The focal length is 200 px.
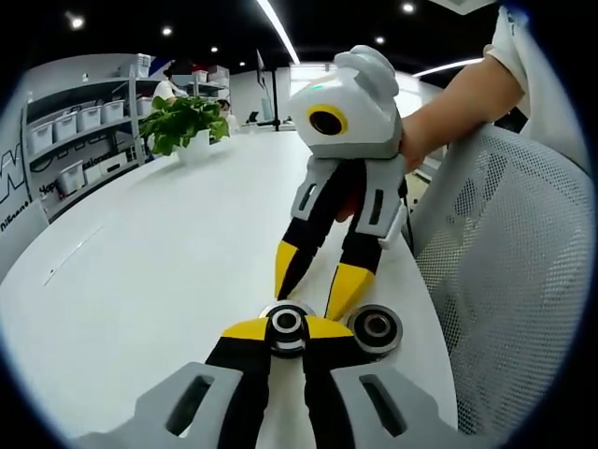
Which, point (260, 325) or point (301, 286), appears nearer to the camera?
point (260, 325)

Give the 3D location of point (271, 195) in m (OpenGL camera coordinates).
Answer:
(-0.045, 0.062, -0.365)

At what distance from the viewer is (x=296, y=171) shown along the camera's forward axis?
0.49 meters

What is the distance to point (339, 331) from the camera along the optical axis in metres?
0.09

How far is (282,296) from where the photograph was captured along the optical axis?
15.6cm

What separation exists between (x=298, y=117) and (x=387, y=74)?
0.07 meters

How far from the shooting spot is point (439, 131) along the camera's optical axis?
166 millimetres

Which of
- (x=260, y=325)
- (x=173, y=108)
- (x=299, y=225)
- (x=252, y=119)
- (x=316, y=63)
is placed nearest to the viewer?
(x=260, y=325)

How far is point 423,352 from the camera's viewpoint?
107 millimetres

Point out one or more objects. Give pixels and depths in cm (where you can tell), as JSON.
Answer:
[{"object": "wheel", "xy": [285, 321], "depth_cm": 12.8}, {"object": "grey mesh chair", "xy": [505, 243]}]

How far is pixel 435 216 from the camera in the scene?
20.9cm

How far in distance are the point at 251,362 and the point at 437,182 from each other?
277 millimetres

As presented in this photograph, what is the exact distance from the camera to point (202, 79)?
2.63 metres

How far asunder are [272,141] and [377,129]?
1.06 metres

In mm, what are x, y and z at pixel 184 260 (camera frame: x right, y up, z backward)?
(-133, -39, -209)

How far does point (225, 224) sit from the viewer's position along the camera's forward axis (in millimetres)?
278

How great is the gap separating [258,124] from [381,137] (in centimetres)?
196.8

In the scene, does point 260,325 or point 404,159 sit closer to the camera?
point 260,325
